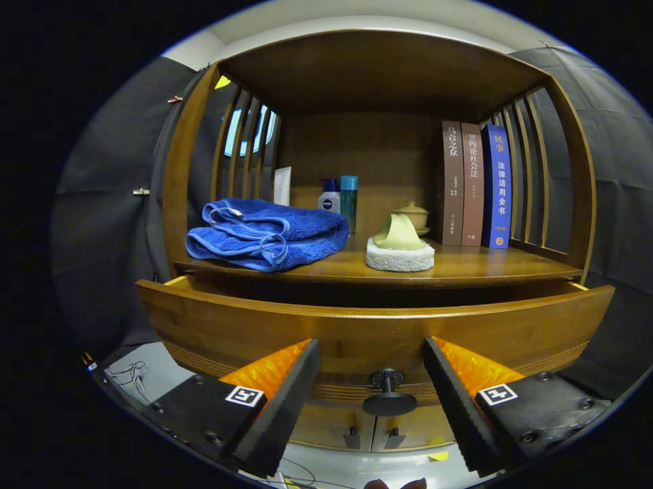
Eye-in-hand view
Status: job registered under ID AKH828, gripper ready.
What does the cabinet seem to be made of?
Wood
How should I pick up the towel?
Pinch a thick fold of it firmly and lift slowly so it doesn't drag the nearby items.
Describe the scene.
A wooden cabinet with an open shelf holds a blue towel, some bottles, a few books and a scrubber-like item. The drawer below the shelf is pulled partly open. Two dark gripper jaws with orange parts reach in from the bottom, and dark curtains hang on both sides.
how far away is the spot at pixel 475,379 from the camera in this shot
0.068 metres
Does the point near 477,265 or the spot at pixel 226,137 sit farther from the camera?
The spot at pixel 226,137
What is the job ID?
The job ID is AKH828.
